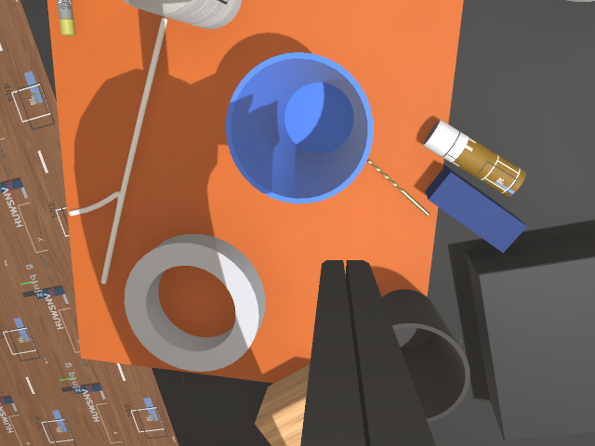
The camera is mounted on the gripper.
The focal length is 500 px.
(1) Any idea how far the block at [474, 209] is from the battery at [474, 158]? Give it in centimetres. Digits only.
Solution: 3.5
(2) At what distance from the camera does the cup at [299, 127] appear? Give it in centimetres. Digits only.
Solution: 36.8
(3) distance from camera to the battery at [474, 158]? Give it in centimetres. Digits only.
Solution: 33.8
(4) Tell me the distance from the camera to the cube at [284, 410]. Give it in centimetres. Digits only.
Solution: 38.0
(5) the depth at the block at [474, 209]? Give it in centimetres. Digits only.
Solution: 34.0
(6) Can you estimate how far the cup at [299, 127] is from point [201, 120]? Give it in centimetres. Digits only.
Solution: 7.8
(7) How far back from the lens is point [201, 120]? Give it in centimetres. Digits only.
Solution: 38.2
